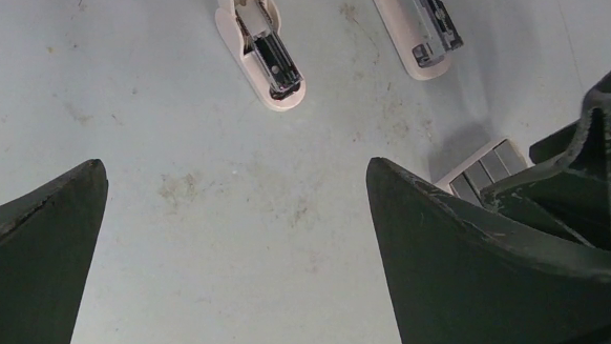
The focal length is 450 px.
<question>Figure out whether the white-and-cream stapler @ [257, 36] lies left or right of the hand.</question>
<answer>Right</answer>
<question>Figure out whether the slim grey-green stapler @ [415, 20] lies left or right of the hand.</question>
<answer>Right</answer>
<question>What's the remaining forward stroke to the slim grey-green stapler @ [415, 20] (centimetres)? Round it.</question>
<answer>13 cm</answer>
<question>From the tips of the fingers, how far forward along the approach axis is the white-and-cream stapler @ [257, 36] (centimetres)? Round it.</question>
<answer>11 cm</answer>
